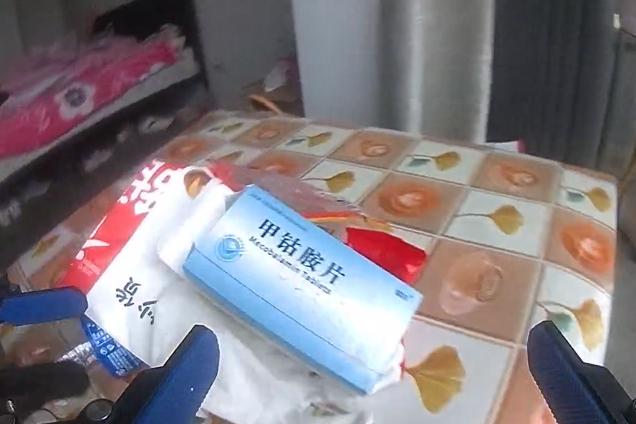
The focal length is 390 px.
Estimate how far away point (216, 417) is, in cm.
19.4
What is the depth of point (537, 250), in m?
0.306
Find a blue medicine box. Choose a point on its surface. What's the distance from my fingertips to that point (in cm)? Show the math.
Where the fingertips would meet: at (379, 329), depth ≈ 12.9 cm
Blue medicine box: at (296, 289), depth ≈ 19.3 cm
Ahead = object depth − fingertip depth = 19.3 − 12.9 = 6.4 cm
Right of the fingertips ≈ -4.2 cm
Down from the fingertips ≈ -0.3 cm
Total distance = √(ahead² + right² + down²) = √(6.4² + (-4.2)² + (-0.3)²) = 7.7 cm
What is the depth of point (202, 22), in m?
1.837
